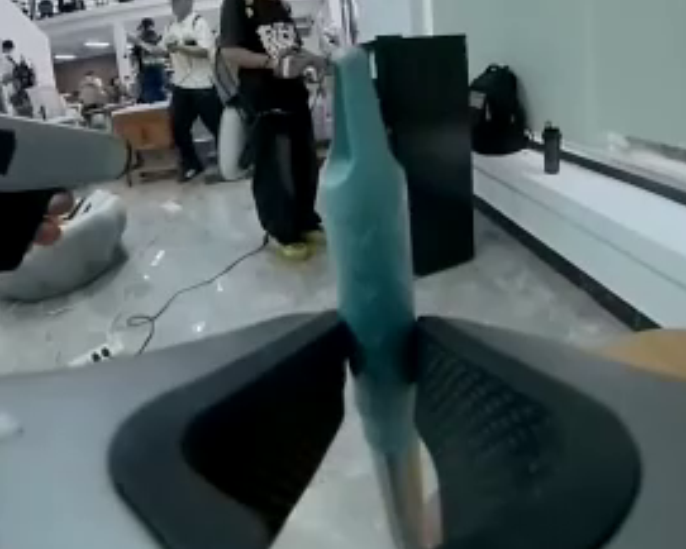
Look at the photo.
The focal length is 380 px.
### What's the z-distance of pixel (644,46) from the camera in m? Leave out the unit.
0.87

### Need depth of pixel (378,24) from the camera. In m, please. Leave out the unit.
3.29

### Does the camera see pixel (380,400) at a greater distance than pixel (140,234)?
No

### What's the distance to pixel (413,6) from the camera position in m? Leave out the unit.
2.39

### how far between pixel (413,6) and pixel (573,173)
In m, please. Leave out the unit.
1.93

### Depth reading at pixel (573,173) in m? Leave out the unit.
1.48

### Is pixel (446,218) more distant from the camera than 2.4 m?
No

